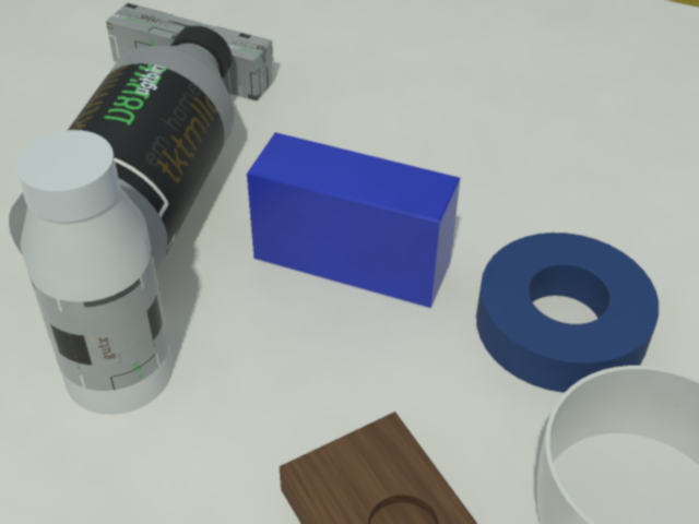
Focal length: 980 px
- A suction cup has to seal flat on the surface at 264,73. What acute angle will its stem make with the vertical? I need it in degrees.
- 90 deg
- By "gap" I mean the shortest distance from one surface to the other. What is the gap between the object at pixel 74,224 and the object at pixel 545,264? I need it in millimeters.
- 124 mm
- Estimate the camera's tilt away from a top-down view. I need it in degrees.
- 44 deg
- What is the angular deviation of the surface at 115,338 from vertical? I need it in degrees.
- 0 deg
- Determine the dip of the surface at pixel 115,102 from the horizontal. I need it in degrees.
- 9 deg
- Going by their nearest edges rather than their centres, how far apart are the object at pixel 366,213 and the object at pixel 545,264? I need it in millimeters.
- 18 mm
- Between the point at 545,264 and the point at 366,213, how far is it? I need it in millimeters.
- 79 mm
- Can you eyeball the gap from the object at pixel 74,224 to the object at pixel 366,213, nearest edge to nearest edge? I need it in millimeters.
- 58 mm
